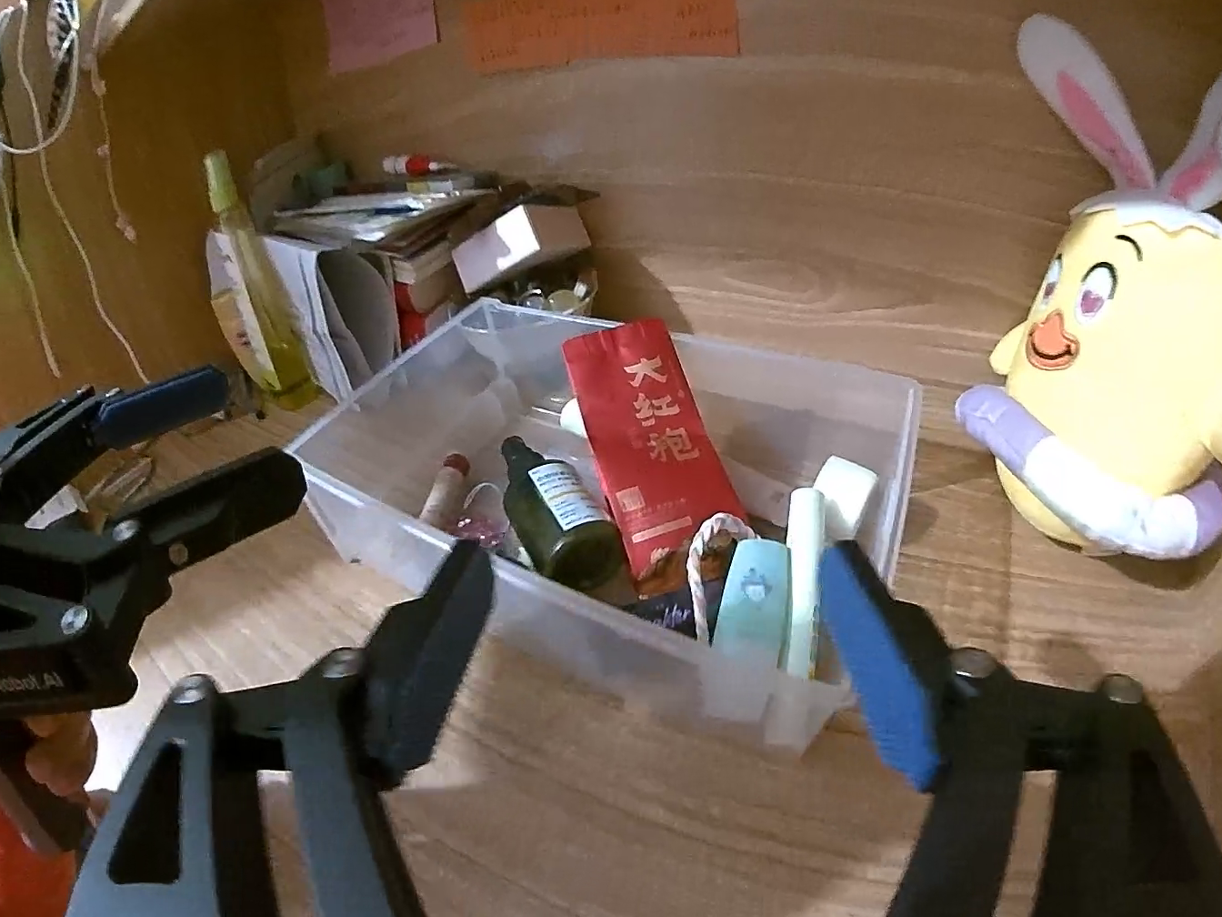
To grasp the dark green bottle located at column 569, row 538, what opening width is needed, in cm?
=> Somewhere near 3.8 cm.
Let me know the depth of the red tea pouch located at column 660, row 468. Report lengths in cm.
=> The red tea pouch located at column 660, row 468 sits about 25.2 cm away.
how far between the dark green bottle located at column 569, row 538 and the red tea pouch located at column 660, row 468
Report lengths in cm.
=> Approximately 5.3 cm.
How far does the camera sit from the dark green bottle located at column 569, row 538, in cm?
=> Depth: 22.5 cm.
